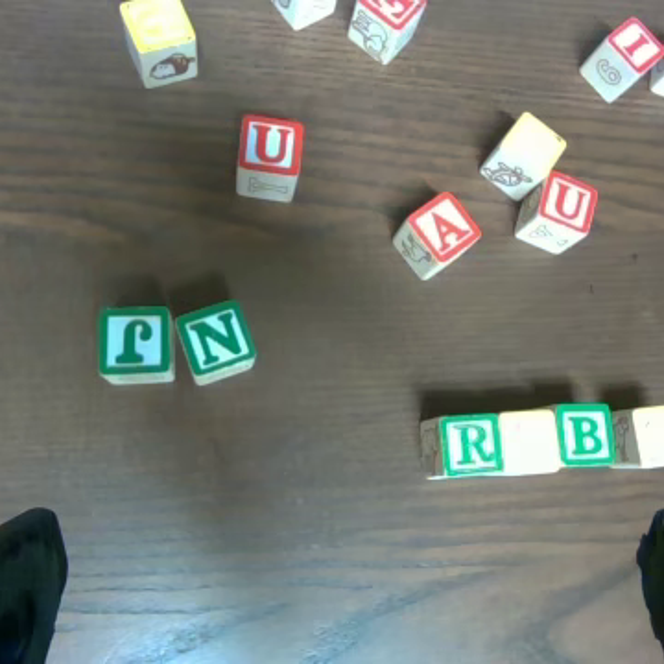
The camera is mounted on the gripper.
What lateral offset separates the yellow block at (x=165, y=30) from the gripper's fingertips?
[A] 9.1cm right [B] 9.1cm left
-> [B]
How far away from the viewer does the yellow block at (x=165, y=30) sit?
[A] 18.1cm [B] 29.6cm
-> [B]
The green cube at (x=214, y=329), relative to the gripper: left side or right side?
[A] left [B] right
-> [A]
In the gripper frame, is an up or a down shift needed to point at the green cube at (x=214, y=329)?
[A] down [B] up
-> [A]
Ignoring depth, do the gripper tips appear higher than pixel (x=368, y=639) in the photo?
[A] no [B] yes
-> [B]
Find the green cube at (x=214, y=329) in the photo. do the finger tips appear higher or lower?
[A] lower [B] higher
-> [A]
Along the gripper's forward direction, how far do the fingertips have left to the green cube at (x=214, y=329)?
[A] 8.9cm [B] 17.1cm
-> [B]
